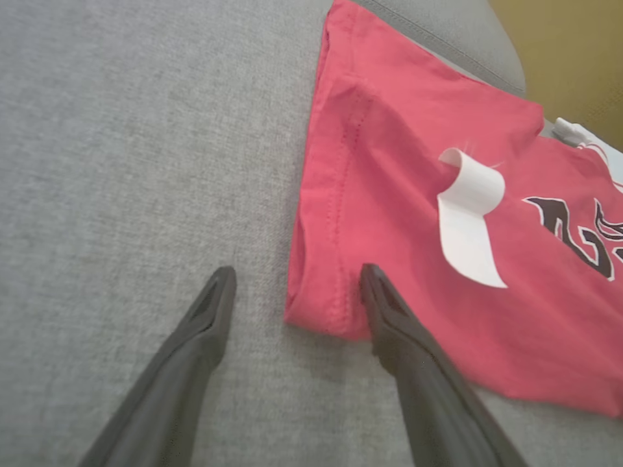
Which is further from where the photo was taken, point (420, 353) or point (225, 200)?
point (225, 200)

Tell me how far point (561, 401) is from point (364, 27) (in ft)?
0.775

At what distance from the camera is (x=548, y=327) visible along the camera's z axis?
0.132 metres

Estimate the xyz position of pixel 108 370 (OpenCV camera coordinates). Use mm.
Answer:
(-52, 35, 76)

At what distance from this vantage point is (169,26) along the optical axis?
0.467 feet

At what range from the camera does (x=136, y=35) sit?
0.131 metres

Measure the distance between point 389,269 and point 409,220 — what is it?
0.072 ft

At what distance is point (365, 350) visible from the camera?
11.0cm

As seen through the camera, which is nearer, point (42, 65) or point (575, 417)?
point (42, 65)

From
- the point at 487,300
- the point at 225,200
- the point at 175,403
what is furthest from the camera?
the point at 487,300

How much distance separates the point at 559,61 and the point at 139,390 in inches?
30.98

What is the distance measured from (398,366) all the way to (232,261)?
0.059 metres

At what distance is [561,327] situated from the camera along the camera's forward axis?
0.437 ft

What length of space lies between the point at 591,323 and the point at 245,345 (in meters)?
0.154

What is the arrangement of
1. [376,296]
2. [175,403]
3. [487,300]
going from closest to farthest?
[175,403]
[376,296]
[487,300]

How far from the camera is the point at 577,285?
14.6 centimetres

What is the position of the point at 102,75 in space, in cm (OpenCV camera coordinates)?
(-7.7, -5.9, 11.4)

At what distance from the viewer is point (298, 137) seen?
142 mm

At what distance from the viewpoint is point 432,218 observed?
0.126 meters

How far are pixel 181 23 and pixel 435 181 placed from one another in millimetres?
136

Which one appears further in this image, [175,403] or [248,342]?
[248,342]

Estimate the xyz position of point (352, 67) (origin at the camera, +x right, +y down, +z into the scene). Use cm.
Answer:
(2.3, -9.4, 18.3)

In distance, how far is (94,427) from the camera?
2.76 inches
